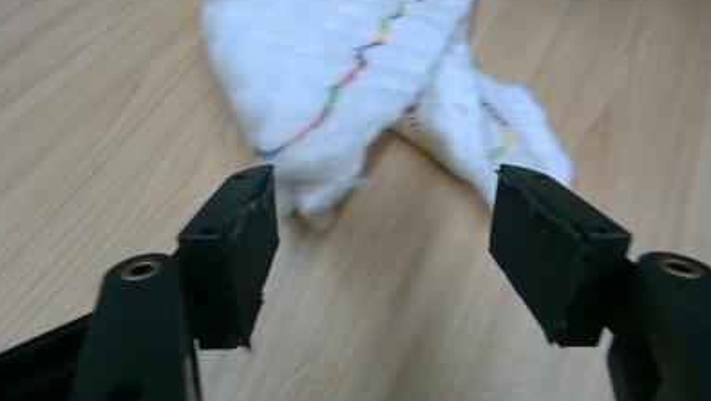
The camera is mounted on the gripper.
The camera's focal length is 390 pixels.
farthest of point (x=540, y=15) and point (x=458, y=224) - point (x=540, y=15)
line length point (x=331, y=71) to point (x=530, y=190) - 4.0 inches
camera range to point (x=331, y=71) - 6.4 inches
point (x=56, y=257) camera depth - 6.7 inches
